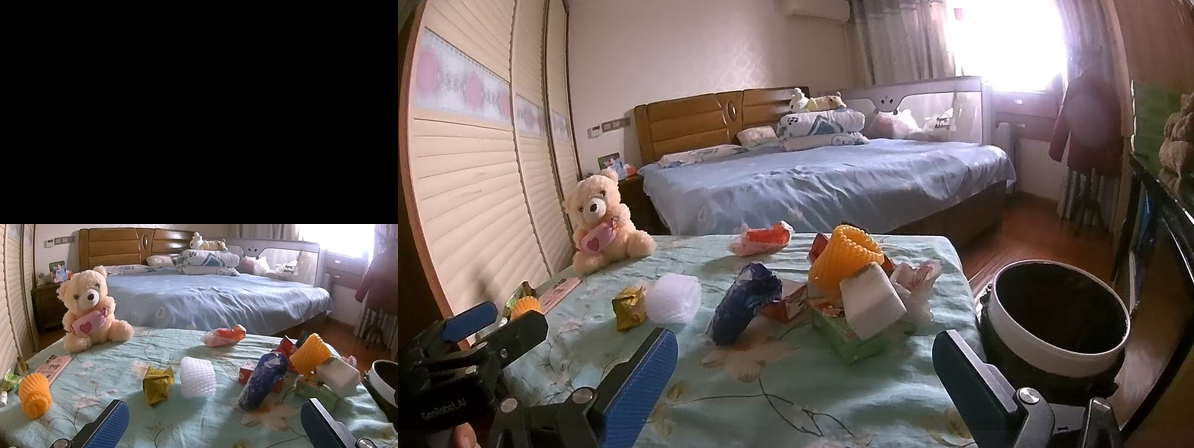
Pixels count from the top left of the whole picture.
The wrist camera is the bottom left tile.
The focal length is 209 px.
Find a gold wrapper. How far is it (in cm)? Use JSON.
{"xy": [157, 385], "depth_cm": 30.5}
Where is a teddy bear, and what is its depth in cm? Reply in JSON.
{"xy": [89, 309], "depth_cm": 43.5}
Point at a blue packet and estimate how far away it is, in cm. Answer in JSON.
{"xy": [261, 380], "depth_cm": 31.1}
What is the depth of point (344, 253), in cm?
222.3
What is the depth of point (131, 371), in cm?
39.2
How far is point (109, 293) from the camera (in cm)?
107.3
